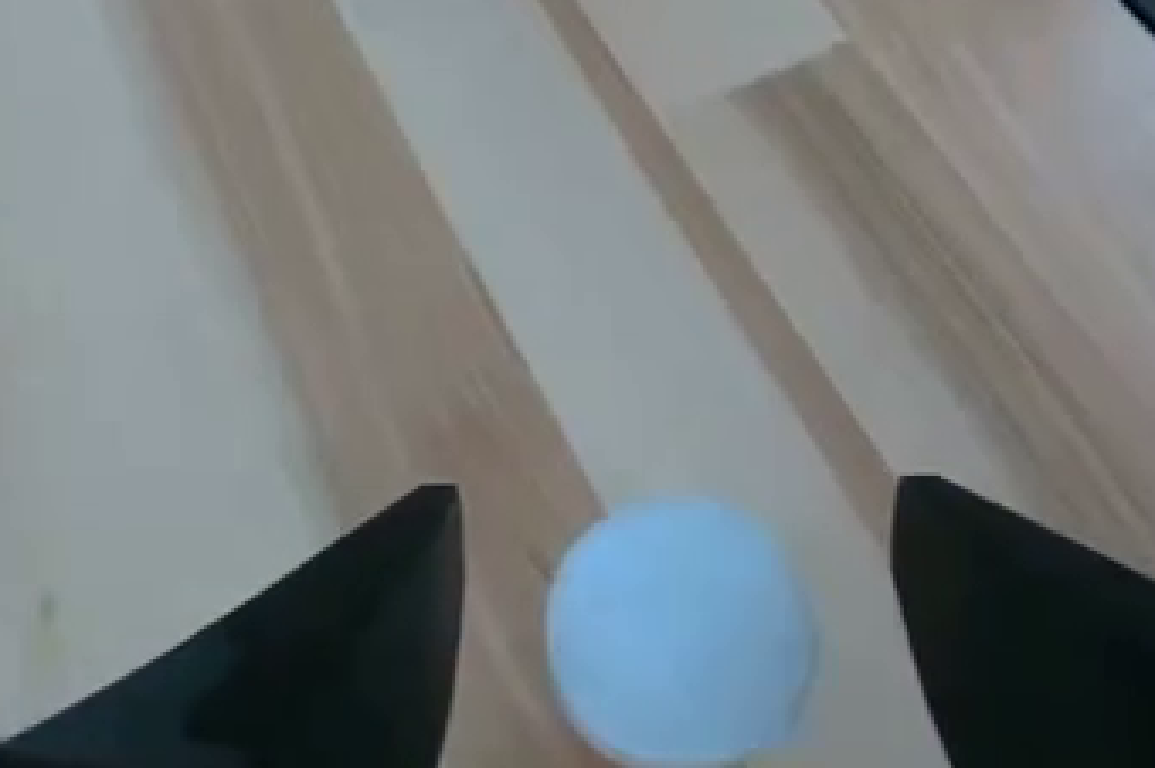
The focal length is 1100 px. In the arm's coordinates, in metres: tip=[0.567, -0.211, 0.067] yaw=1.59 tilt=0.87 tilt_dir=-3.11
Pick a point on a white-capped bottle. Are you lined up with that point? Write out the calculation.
White-capped bottle: pixel (684, 640)
Where the gripper would land, going straight down: (671, 534)
Gap right in the image ~ 0.001 m
Gap up in the image ~ -0.010 m
Image right, in the arm's axes = (cos(yaw), sin(yaw)) = (cos(1.59), sin(1.59)) = (-0.019, 1.000)
Image up, in the arm's axes = (-sin(yaw), cos(yaw)) = (-1.000, -0.019)
Move = gap right * image right + gap up * image up = 0.001 * (-0.019, 1.000) + (-0.010) * (-1.000, -0.019) = (0.010, 0.001) m
New position = tip + move = (0.567, -0.211) + (0.010, 0.001) = (0.577, -0.210) m
Distance to move = sqrt(0.010**2 + 0.001**2) = 0.010 m
Lined up (within 0.02 m)? 0.010 < 0.02, so yes
